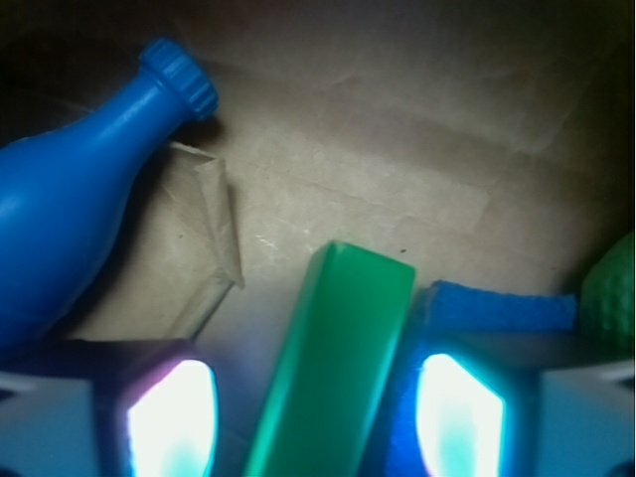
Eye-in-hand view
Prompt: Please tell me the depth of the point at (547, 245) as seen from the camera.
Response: 6.9 cm

